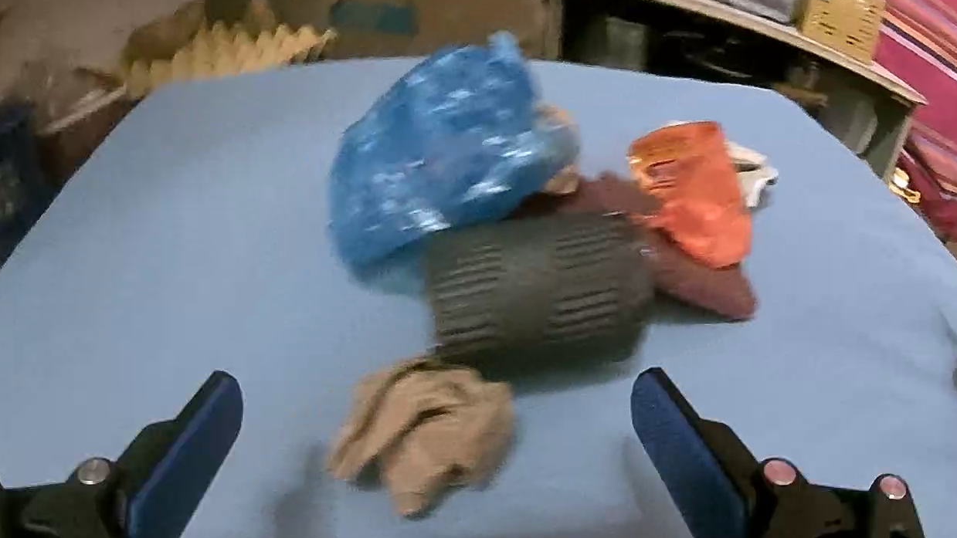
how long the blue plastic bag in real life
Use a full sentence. End to end, the blue plastic bag spans about 0.101 m.
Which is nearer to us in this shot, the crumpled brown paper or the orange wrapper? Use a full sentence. Measured from the camera, the closer of the crumpled brown paper and the orange wrapper is the crumpled brown paper.
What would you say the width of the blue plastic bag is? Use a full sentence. The breadth of the blue plastic bag is about 0.060 m.
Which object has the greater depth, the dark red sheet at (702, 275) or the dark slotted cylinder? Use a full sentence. Seen from the camera, of the dark red sheet and the dark slotted cylinder the further one is the dark red sheet.
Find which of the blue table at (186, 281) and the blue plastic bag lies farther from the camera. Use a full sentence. Depth comparison of the blue table and the blue plastic bag: the farther is the blue table.
